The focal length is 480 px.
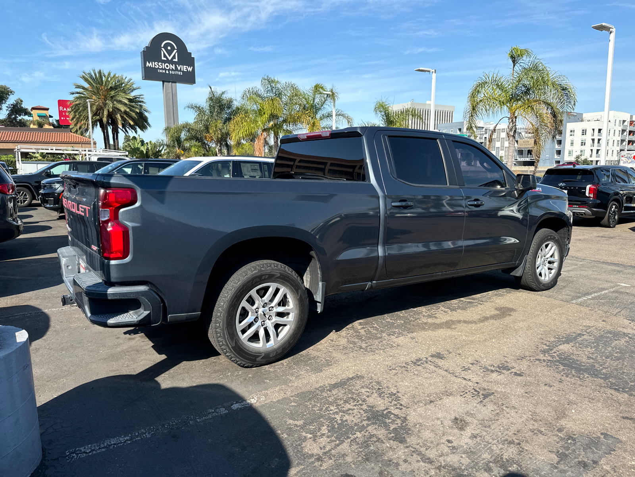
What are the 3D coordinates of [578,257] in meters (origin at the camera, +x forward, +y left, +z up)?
(8.76, -4.77, -0.34)

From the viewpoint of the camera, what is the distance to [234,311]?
357cm

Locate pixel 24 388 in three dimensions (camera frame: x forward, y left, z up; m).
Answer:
(2.45, 1.49, -0.77)

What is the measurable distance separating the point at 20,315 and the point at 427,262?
4386 mm

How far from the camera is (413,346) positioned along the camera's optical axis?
4289 millimetres

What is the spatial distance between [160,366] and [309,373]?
1.21m

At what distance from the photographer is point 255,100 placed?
24406 mm

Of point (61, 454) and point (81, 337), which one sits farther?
point (81, 337)

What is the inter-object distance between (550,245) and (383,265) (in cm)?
295

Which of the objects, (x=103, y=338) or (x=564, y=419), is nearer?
(x=564, y=419)

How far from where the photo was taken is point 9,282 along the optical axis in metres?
6.70

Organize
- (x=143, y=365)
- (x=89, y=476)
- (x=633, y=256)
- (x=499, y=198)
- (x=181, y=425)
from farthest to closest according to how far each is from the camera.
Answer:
(x=633, y=256) → (x=499, y=198) → (x=143, y=365) → (x=181, y=425) → (x=89, y=476)

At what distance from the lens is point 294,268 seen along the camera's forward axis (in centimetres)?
419

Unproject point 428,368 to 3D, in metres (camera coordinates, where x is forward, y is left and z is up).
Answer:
(3.82, -0.89, -1.03)

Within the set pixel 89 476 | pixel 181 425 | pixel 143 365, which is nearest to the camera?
pixel 89 476

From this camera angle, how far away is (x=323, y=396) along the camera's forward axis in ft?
11.0

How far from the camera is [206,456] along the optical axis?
105 inches

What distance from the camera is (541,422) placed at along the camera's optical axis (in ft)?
9.95

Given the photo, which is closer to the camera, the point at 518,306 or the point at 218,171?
the point at 518,306

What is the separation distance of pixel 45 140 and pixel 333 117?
148 feet

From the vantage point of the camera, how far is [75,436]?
2.87 m

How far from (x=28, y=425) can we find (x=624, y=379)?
3.98 m

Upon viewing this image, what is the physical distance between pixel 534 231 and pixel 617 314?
1259 mm
